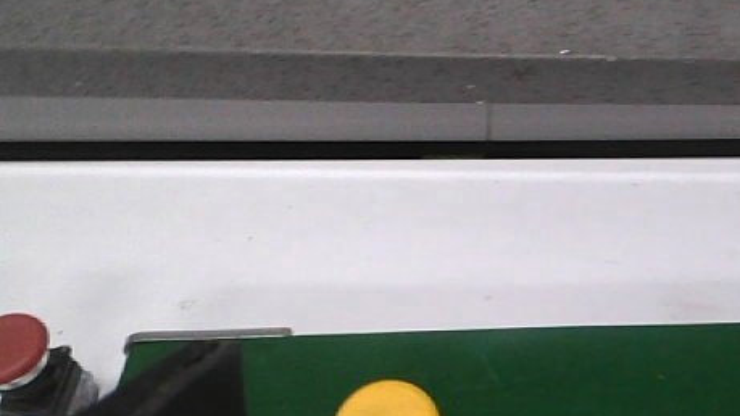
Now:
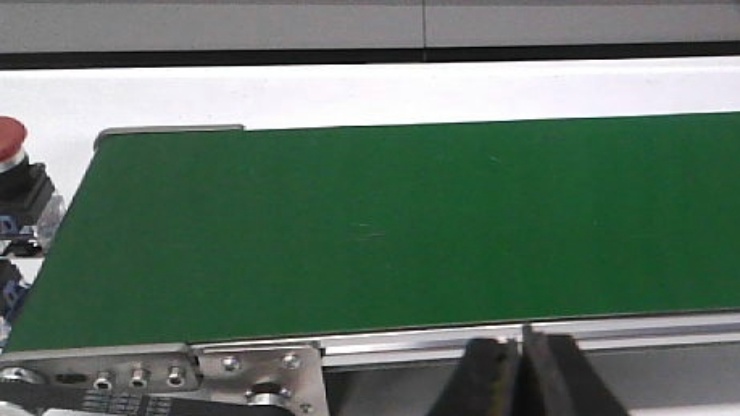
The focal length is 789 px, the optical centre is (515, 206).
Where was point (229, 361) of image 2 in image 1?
out of view
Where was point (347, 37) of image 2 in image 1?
[403, 132]
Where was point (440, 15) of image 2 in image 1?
[509, 114]
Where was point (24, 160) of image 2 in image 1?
[49, 361]
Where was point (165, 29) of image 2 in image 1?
[201, 124]
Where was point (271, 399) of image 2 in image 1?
out of view
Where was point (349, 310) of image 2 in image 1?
out of view
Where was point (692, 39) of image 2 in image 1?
out of view
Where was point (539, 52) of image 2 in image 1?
[617, 148]
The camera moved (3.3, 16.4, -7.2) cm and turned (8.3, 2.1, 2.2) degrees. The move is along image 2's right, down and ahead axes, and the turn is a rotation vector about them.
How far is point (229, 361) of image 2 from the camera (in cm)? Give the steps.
Same point in image 1: out of view, so can't triangulate
Estimated depth: about 33.5 cm
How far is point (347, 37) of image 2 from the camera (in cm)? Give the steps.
Same point in image 1: (403, 132)
Lens distortion: small
With the camera's turn undone = (403, 132) rotated by (-8.3, -2.1, -2.2) degrees = (373, 251)
Shift in y = 251 - 37 = 214 px
Pixels from centre = 251 - 206 = 45 px
Depth = (focal length * move down - pixels from centre * move ahead) / shift = (789 * 16.4 - 45 * (-7.2)) / 214 = (12939.6 - (-324)) / 214 = 13263.6 / 214 = 62.0 cm
